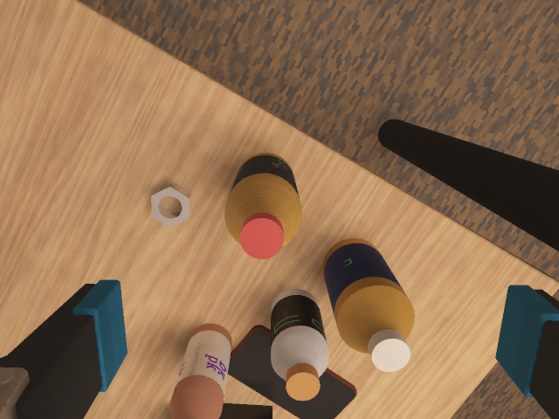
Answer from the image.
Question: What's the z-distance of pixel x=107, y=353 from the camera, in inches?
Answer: Depth: 4.3 in.

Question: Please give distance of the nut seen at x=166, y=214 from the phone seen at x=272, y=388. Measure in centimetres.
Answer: It comes to 25.0 cm.

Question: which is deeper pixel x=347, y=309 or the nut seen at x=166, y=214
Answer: I'd go with the nut seen at x=166, y=214.

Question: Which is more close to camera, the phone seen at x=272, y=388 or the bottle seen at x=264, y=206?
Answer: Going with the bottle.

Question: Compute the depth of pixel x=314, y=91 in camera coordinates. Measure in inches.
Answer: Pixel x=314, y=91 sits about 49.2 in away.

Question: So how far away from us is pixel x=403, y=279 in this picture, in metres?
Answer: Approximately 0.496 m.

